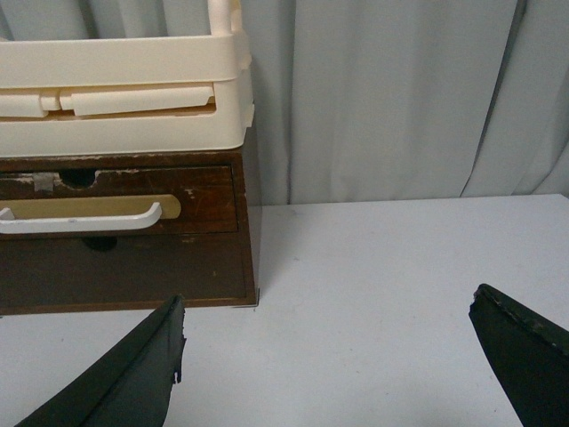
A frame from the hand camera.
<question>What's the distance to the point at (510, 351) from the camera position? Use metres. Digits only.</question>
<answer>0.085</answer>
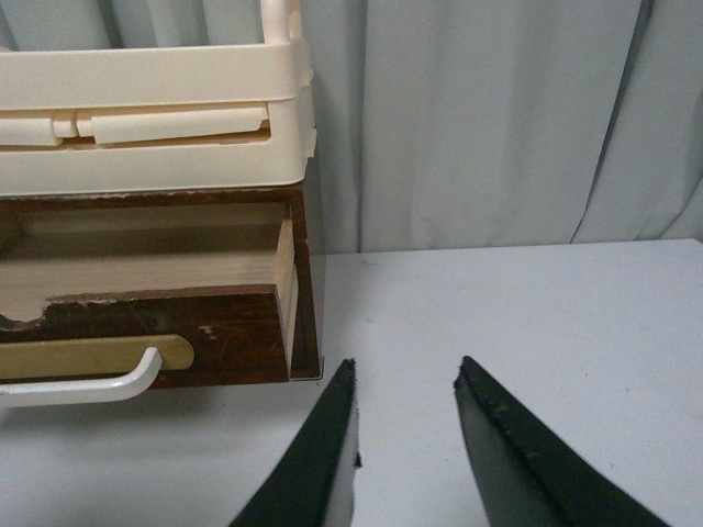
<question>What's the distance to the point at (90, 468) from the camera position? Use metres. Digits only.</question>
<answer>0.383</answer>
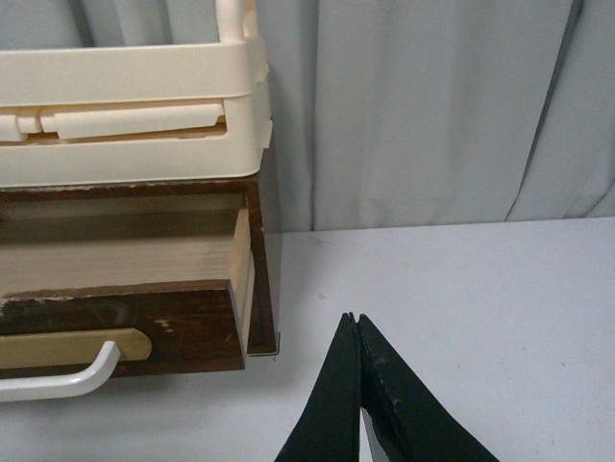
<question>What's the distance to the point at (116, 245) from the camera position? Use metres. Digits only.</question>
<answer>0.407</answer>
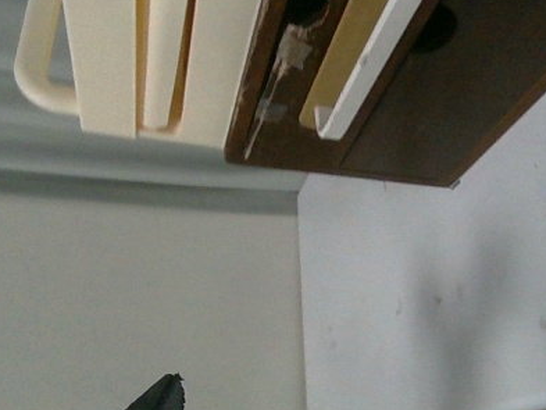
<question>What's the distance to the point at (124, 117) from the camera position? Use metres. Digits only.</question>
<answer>0.405</answer>
